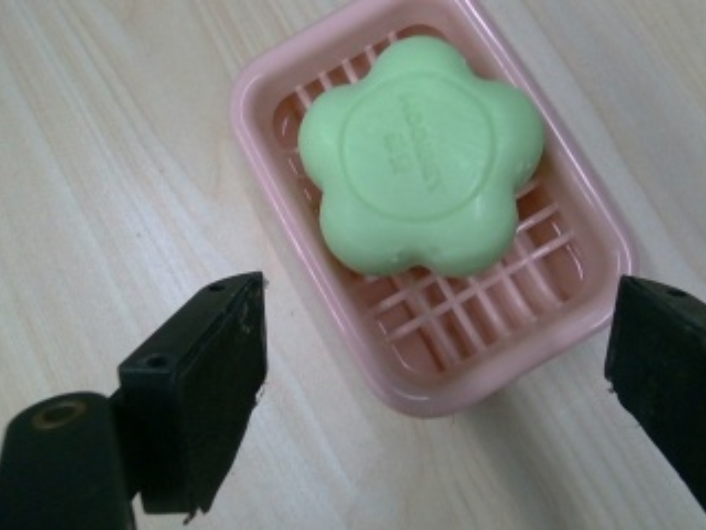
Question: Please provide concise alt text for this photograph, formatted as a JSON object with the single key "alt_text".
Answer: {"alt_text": "A green, flower-shaped bar of soap in a pink plastic dish on a pale wood-grain surface, with black gripper jaws on either side."}

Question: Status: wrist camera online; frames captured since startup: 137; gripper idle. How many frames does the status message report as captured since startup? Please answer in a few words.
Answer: 137 frames

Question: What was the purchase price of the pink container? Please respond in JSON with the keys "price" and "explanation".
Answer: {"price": null, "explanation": "The purchase price cannot be determined from the photograph."}

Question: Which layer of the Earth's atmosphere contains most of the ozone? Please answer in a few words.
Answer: The stratosphere

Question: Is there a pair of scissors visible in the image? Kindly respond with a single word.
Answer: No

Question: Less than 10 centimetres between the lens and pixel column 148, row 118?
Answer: no

